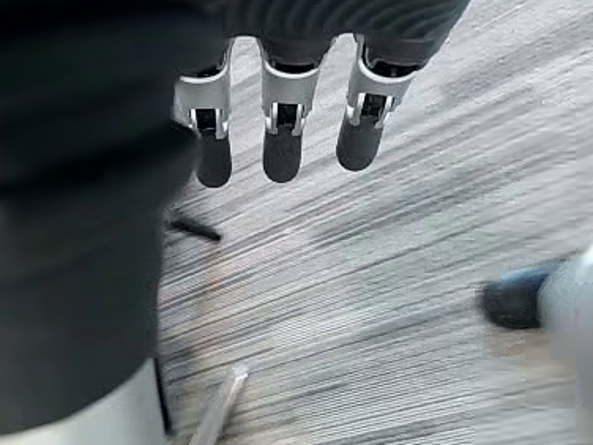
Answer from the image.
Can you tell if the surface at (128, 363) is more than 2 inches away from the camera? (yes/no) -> Yes.
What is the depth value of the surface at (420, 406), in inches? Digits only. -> 23.6
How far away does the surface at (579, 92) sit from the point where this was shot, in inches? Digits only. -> 21.5
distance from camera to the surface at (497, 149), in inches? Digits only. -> 22.7
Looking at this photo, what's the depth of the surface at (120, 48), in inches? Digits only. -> 1.9
